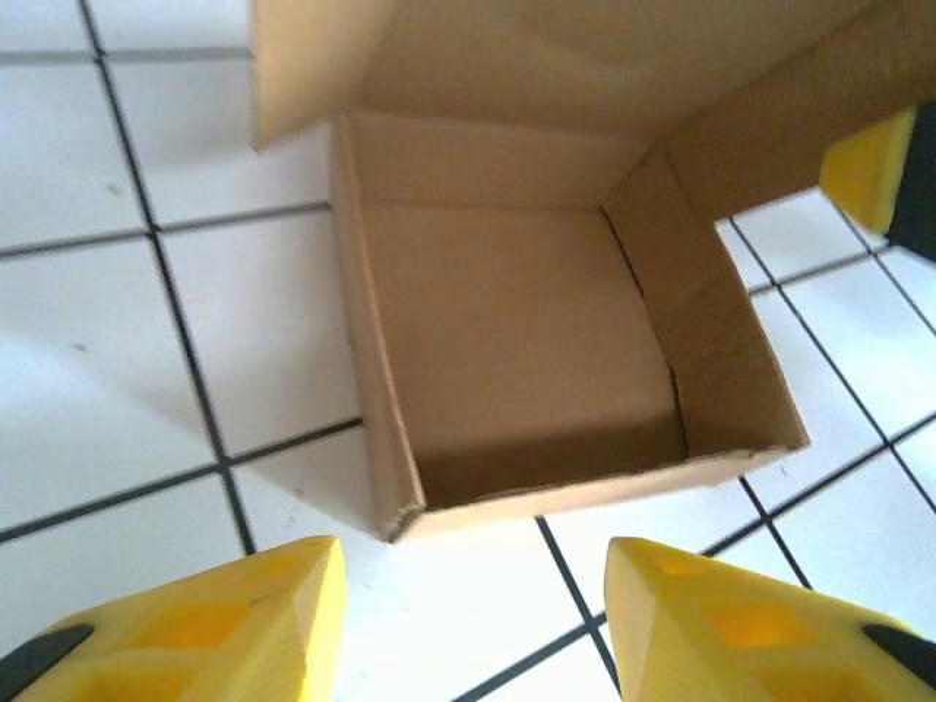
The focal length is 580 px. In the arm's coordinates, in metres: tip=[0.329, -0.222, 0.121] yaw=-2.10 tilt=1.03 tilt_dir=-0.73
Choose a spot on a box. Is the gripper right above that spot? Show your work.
Box: pixel (563, 351)
Going straight down, the gripper lands at: (363, 628)
Gap right in the picture ≈ 0.078 m
Gap up in the picture ≈ 0.115 m
Picture right, in the arm's axes = (cos(yaw), sin(yaw)) = (cos(-2.10), sin(-2.10)) = (-0.505, -0.863)
Picture up, in the arm's axes = (-sin(yaw), cos(yaw)) = (0.863, -0.505)
Move = gap right · picture right + gap up · picture up = 0.078 · (-0.505, -0.863) + 0.115 · (0.863, -0.505) = (0.060, -0.125) m
Goal = tip + move = (0.329, -0.222) + (0.060, -0.125) = (0.389, -0.347) m
Distance to move = √(0.060² + (-0.125)²) = 0.139 m
Lined up (within 0.02 m)? 0.139 ≥ 0.02, so no
